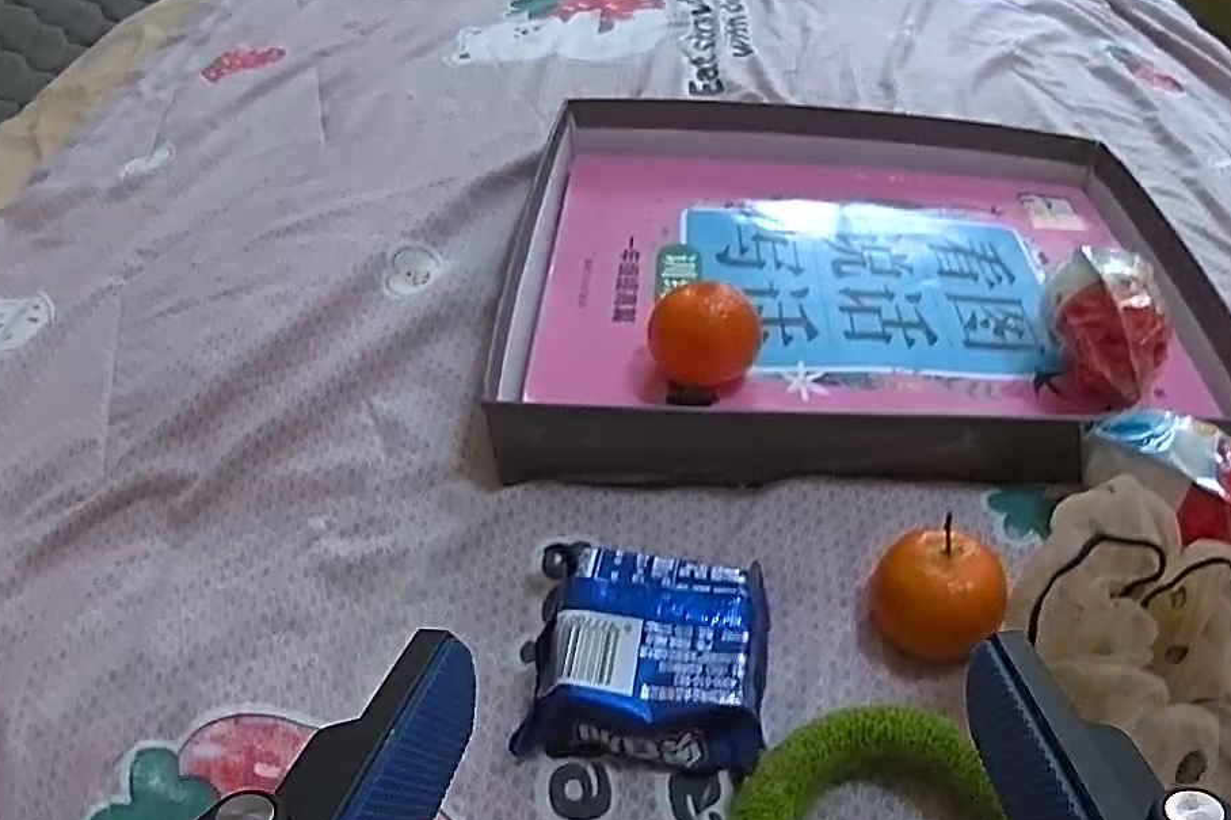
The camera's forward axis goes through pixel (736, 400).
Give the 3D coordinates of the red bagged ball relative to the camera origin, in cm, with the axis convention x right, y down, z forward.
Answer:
(14.1, -3.6, 28.5)
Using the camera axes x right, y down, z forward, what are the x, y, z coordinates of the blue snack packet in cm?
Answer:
(-2.1, 6.0, 20.6)
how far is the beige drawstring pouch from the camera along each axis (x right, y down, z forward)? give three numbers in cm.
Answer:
(11.8, 6.1, 19.9)
